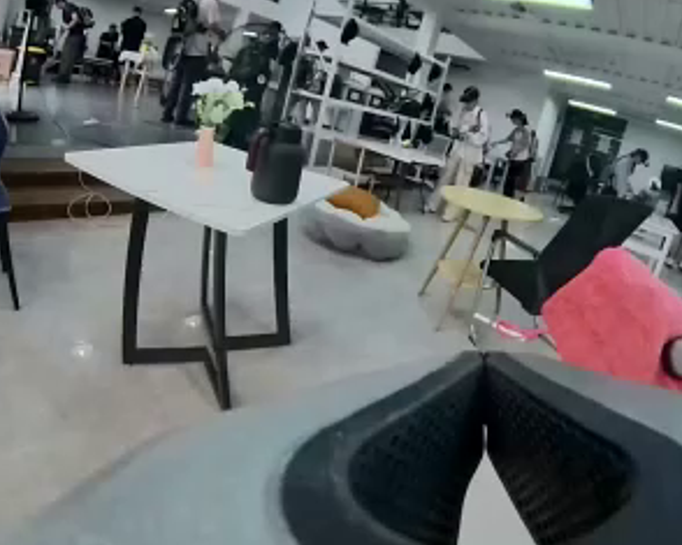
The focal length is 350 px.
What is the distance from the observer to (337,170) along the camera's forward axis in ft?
11.673

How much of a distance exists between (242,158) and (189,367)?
831mm

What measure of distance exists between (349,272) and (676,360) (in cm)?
226.1

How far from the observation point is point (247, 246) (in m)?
2.461

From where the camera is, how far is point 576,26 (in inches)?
119.02

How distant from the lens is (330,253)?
101.93 inches

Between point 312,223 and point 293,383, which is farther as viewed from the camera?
point 312,223

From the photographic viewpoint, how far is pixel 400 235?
2.575 meters

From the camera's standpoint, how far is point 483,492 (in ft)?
3.657

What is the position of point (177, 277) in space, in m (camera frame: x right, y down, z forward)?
(-0.878, 0.048, 1.991)

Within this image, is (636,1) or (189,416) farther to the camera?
(636,1)

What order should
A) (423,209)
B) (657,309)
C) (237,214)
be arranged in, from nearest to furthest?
(657,309)
(237,214)
(423,209)

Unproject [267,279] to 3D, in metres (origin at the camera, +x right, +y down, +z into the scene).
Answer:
(-0.419, 0.044, 2.159)

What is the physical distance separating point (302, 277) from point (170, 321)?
814 millimetres

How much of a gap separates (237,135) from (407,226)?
1.662 metres

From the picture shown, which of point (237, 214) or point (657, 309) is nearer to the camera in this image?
point (657, 309)

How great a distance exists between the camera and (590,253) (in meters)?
1.247

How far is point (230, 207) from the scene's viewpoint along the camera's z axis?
0.927 m

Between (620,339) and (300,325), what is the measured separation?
5.622 feet

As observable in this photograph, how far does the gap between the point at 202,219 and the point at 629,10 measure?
4.247 m

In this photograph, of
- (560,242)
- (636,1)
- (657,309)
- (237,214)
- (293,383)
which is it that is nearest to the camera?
(657,309)

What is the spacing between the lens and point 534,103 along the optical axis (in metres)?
4.163

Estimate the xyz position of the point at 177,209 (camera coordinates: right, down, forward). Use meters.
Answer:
(-0.394, -0.132, 0.862)
